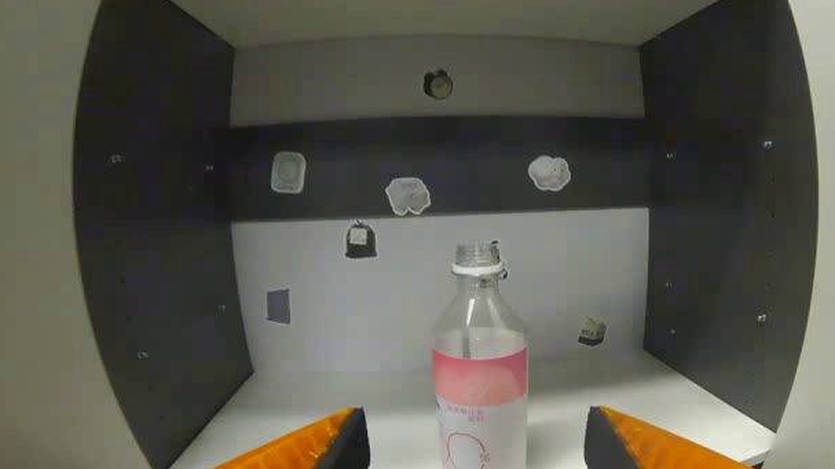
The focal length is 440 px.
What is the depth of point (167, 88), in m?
0.277
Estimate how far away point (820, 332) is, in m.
0.217
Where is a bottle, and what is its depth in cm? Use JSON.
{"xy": [482, 332], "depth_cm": 23.2}
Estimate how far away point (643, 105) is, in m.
0.483
